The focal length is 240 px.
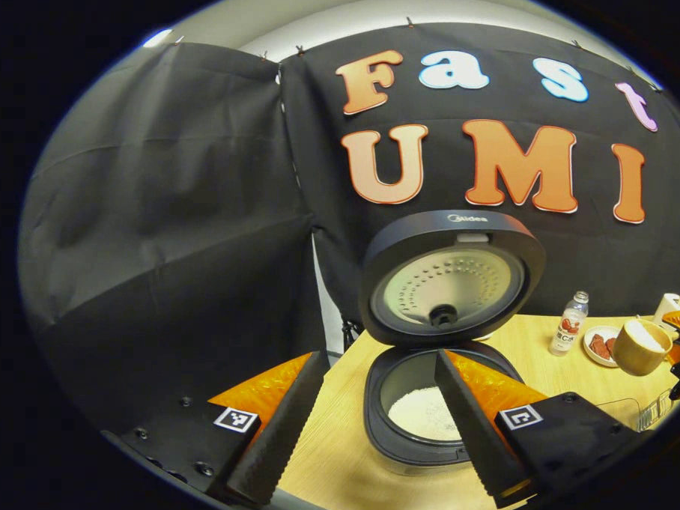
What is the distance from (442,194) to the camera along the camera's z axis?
690 mm

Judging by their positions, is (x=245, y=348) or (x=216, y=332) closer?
(x=216, y=332)

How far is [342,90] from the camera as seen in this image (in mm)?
771

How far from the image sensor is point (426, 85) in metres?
0.576

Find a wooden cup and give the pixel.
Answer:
(642, 345)

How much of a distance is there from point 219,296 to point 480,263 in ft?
2.316

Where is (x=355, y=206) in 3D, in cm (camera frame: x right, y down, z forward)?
(5.9, -22.3, 94.7)

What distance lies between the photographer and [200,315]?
60.1 centimetres

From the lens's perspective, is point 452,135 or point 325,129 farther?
point 325,129

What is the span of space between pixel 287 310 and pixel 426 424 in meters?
0.811

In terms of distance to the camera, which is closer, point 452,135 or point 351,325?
point 452,135

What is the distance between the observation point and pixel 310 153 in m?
0.961

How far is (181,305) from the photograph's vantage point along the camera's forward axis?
21.32 inches

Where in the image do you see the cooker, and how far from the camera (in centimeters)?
[429,414], 30.4 centimeters

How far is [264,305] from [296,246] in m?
0.314

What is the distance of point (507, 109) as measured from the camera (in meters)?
0.454

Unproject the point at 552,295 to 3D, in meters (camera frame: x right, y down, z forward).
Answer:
(0.650, 0.143, 0.514)

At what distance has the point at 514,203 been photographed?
54.6 centimetres

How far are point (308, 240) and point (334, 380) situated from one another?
731 millimetres
